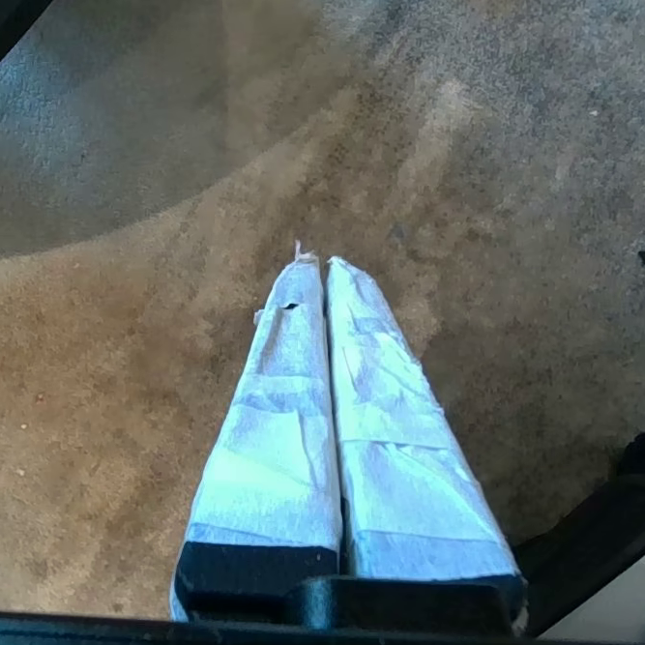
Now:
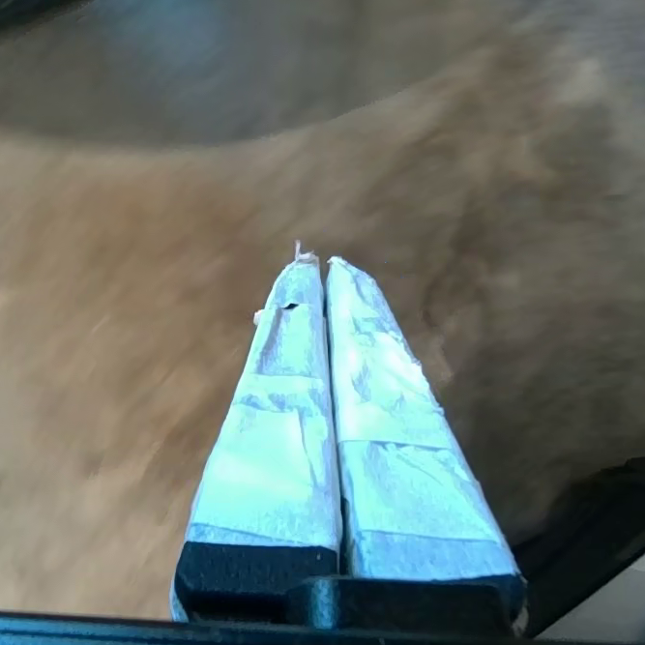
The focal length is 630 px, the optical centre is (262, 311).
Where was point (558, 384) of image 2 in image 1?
[481, 406]
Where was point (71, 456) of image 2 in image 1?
[17, 567]
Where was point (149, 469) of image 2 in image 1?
[96, 565]
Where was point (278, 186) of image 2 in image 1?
[169, 263]
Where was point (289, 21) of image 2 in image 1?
[151, 99]
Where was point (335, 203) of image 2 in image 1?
[228, 269]
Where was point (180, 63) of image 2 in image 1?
[52, 160]
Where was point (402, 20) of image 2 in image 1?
[261, 78]
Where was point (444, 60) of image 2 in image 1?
[309, 109]
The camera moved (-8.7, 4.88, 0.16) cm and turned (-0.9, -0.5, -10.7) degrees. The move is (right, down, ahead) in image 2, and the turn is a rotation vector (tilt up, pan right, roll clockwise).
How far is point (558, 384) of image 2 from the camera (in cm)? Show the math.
Same point in image 1: (481, 406)
Lens distortion: small
With the camera's turn undone = (481, 406) rotated by (0.9, 0.5, 10.7) degrees = (466, 436)
Parallax in x = 466 - 558 = -92 px
Pixels from centre = 466 - 262 = 204 px
Depth = (focal length × move right - pixels from centre × move ahead) / parallax = (630 × (-8.7) - 204 × 0.16) / (-92) = (-5481 - 32.64) / (-92) = -5513.64 / (-92) = 59.9 cm
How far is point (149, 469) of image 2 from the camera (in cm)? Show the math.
Same point in image 1: (96, 565)
Lens distortion: small
With the camera's turn undone = (96, 565) rotated by (0.9, 0.5, 10.7) degrees = (60, 519)
Parallax in x = 60 - 149 = -89 px
Pixels from centre = 60 - 262 = -202 px
Depth = (focal length × move right - pixels from centre × move ahead) / parallax = (630 × (-8.7) - (-202) × 0.16) / (-89) = (-5481 - (-32.32)) / (-89) = -5448.68 / (-89) = 61.2 cm
